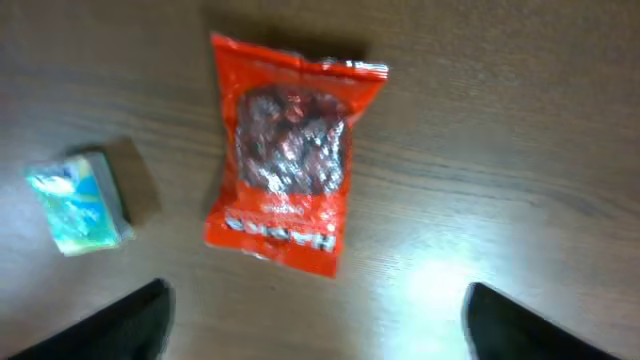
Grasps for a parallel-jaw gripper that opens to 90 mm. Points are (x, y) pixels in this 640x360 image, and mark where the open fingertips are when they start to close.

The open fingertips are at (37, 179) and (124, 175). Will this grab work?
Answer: Yes

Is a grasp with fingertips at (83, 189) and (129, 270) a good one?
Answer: No

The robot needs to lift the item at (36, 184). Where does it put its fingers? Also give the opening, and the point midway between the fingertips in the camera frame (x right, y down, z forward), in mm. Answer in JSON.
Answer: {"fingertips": [[56, 152], [124, 242]], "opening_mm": 90, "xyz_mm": [-188, 17, 268]}

